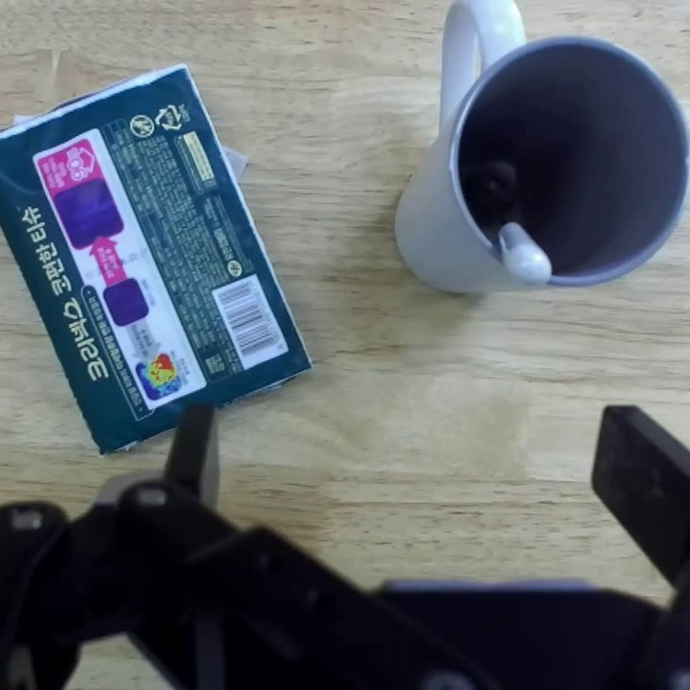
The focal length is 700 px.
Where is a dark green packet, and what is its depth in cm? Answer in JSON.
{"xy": [106, 175], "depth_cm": 32.7}
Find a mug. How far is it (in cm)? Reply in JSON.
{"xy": [540, 202], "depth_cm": 33.8}
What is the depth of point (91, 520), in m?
0.118
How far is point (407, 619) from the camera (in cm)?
8.0
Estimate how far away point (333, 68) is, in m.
0.363
